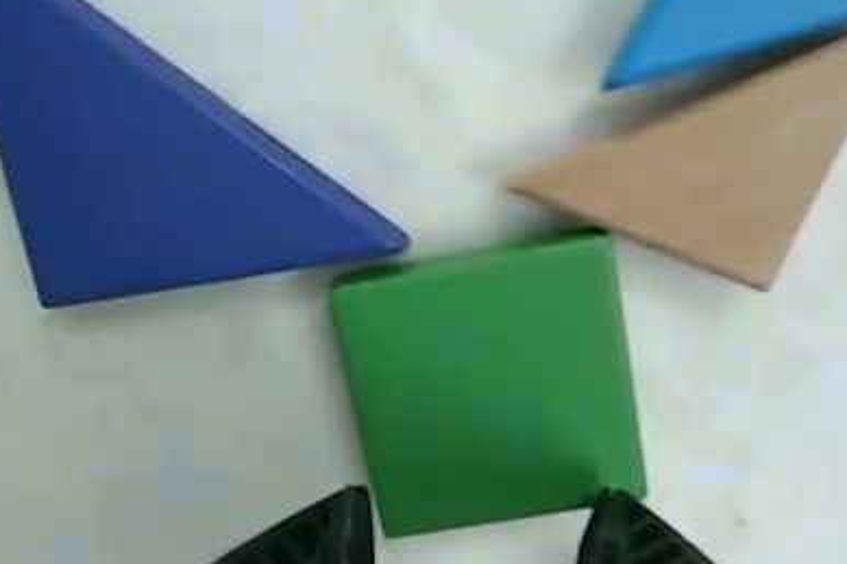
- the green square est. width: 3.5 cm.
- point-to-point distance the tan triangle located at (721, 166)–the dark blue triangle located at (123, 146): 7.0 cm.
